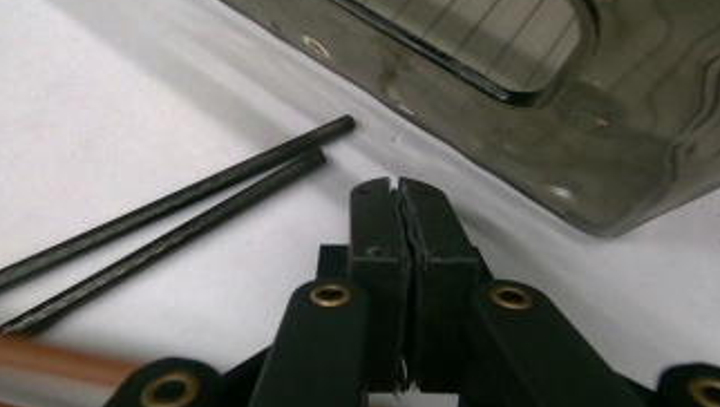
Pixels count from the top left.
- Is the black chopsticks at (148, 215) nearer to the camera than pixel (689, 133), or the other way round? Reply in plain English.
- Should be pixel (689, 133).
- From the camera, how far is pixel (153, 52)? Reply in plain English.
- Somewhere near 13.5 centimetres.
- Tell me whether pixel (428, 59) is closer to the camera than pixel (314, 117).
- yes
- Quick one: pixel (526, 88) nearer the lens than pixel (63, 329)?
- no
- What is the distance between pixel (153, 52) and the black chopsticks at (148, 215), measured point to point? Reply in plain English.
- Estimated: 5.0 centimetres.
- What is the distance between the camera and pixel (390, 90)? Reply in plain English.
- 12.0 centimetres.
